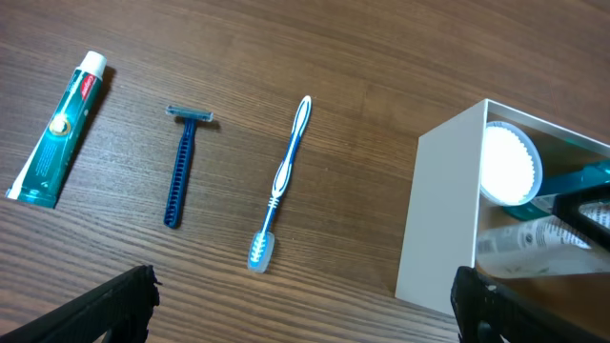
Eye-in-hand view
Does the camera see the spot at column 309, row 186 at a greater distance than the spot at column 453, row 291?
yes
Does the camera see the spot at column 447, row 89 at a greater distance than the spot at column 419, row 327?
yes
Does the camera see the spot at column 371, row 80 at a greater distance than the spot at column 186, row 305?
yes
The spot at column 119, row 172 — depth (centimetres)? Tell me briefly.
The spot at column 119, row 172 sits about 28.2 centimetres away.
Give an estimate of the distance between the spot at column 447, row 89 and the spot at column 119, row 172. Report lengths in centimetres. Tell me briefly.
About 38.3 centimetres, straight-line.
